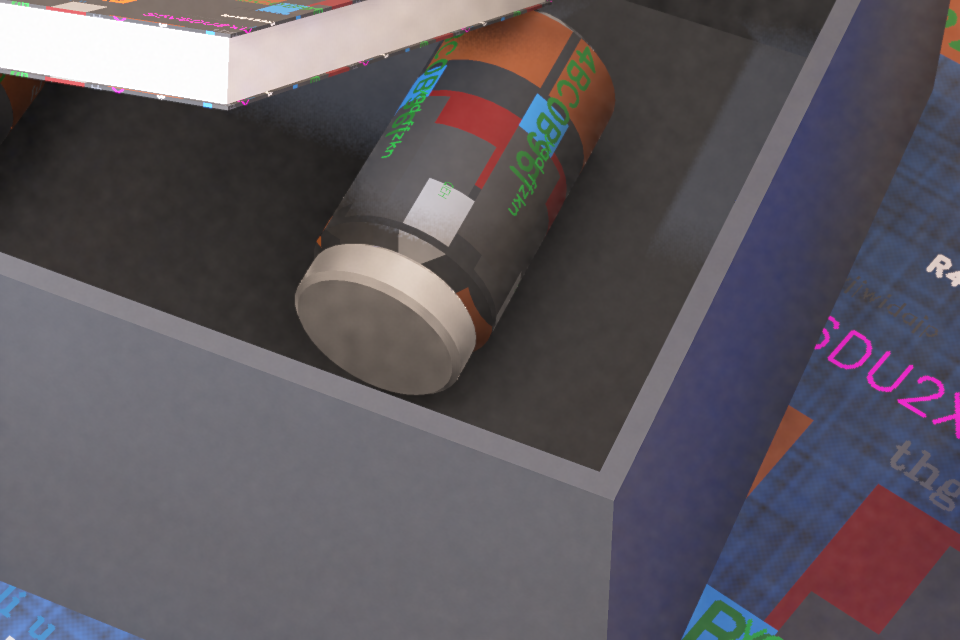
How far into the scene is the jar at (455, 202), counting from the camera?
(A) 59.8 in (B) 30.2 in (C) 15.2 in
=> (B)
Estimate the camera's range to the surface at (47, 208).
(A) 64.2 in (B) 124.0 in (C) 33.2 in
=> (C)
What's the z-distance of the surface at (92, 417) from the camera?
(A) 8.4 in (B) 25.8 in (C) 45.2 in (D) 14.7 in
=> (B)
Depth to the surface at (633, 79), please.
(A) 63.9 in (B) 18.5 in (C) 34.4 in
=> (C)
